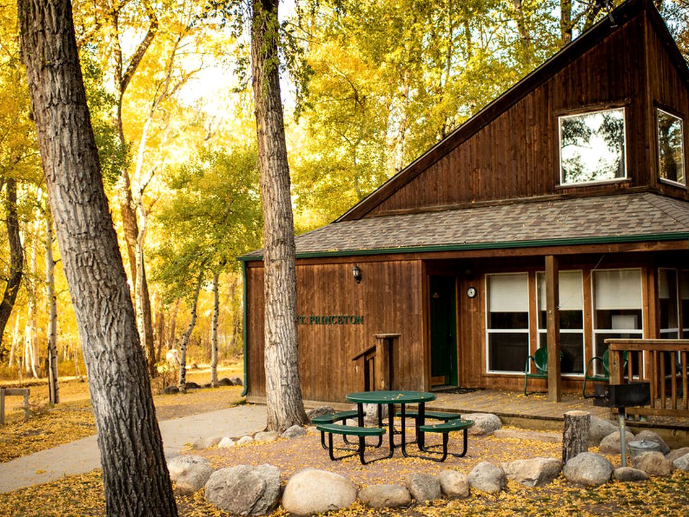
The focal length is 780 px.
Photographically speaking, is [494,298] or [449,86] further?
[449,86]

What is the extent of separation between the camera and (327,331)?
1418 cm

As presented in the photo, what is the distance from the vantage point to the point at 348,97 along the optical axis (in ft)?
81.3

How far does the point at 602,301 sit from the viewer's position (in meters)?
12.9

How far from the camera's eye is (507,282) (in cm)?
1392

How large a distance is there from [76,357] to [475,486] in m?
28.1

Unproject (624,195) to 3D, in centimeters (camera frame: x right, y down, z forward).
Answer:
(475, -106, 1325)

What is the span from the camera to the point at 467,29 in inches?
994

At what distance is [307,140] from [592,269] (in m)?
15.1

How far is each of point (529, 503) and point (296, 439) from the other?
13.2 ft

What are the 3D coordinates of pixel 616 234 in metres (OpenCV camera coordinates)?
(3.86, -0.34, 11.10)

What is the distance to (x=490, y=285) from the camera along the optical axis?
554 inches

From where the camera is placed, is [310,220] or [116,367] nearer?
[116,367]

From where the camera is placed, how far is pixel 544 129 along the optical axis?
46.9 ft

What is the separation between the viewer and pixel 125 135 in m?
27.3

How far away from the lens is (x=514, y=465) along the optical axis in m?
8.17

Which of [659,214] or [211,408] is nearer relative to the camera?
[659,214]

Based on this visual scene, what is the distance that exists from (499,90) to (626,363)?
1368cm

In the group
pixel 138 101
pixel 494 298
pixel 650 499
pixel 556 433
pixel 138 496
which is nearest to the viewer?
pixel 138 496

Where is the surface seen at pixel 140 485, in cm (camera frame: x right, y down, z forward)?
(-145, 161, 554)

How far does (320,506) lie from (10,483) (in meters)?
4.20

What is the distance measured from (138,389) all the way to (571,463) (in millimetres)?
4793

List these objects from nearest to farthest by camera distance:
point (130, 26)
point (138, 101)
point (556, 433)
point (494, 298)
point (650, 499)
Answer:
point (650, 499) < point (556, 433) < point (494, 298) < point (130, 26) < point (138, 101)
